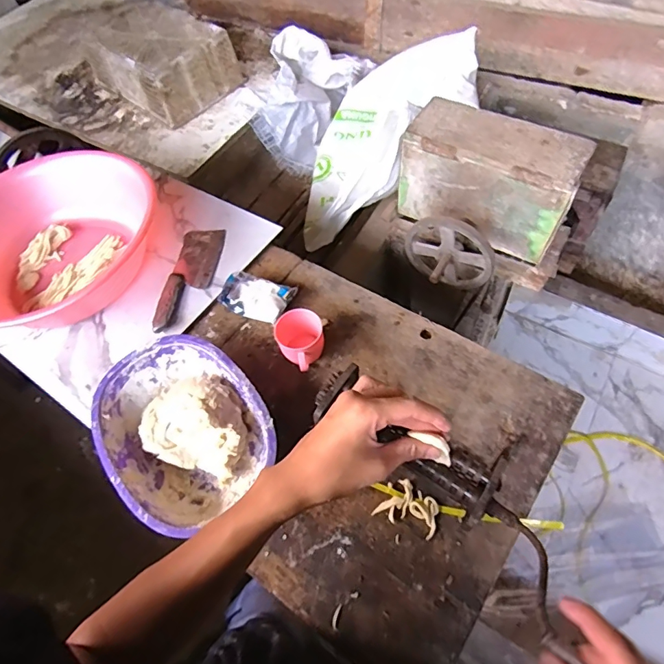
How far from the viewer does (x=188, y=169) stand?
139.3 centimetres

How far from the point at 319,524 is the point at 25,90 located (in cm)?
209.3

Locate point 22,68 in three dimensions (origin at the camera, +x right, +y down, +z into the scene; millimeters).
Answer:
(-1282, -1091, 1927)

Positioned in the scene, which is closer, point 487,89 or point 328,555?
point 328,555

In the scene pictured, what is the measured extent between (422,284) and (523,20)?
91.9 cm

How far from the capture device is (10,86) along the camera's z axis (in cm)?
183.1

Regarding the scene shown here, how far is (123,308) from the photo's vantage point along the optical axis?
84.8 cm

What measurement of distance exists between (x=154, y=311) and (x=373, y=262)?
0.60 m

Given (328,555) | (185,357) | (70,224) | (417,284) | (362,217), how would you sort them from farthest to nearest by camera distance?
1. (362,217)
2. (417,284)
3. (70,224)
4. (185,357)
5. (328,555)

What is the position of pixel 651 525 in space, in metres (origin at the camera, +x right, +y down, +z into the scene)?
(0.933, 0.565, 1.358)

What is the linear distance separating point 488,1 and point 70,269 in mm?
1424

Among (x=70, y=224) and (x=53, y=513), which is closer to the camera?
(x=70, y=224)

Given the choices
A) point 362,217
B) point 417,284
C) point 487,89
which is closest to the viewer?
point 417,284

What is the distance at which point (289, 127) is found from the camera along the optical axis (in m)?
1.57

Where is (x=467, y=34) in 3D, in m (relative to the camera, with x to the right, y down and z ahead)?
(0.401, -0.881, 1.380)

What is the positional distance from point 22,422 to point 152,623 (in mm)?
1545

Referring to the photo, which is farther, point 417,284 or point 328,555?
point 417,284

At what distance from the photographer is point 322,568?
605mm

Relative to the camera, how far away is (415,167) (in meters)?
1.02

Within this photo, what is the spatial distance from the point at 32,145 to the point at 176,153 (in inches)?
20.03

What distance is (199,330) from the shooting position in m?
0.82

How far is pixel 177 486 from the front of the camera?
2.188 feet

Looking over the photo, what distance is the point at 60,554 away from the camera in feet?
4.82
